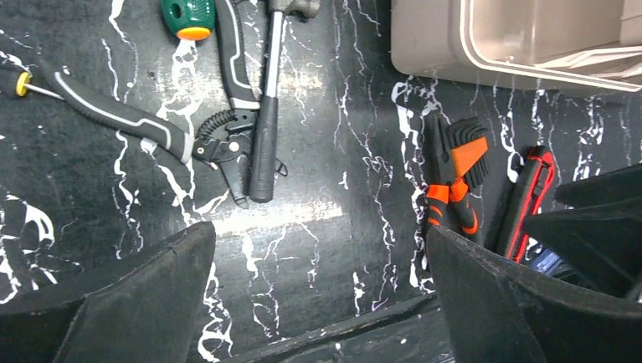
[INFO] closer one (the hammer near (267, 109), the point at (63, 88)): The point at (63, 88).
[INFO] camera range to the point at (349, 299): 13 inches.
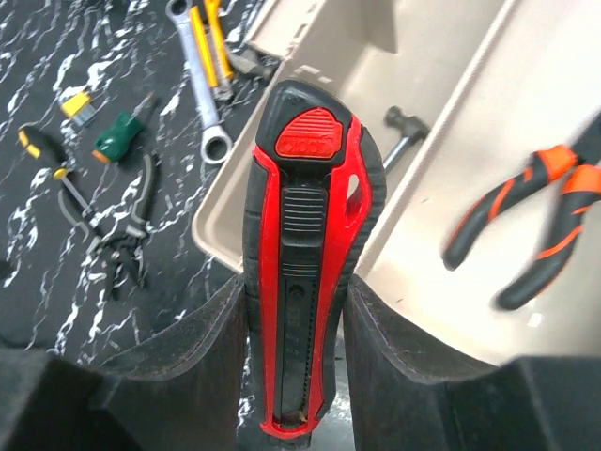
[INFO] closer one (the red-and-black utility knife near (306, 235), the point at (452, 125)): The red-and-black utility knife near (306, 235).
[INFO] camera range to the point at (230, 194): 13 inches.
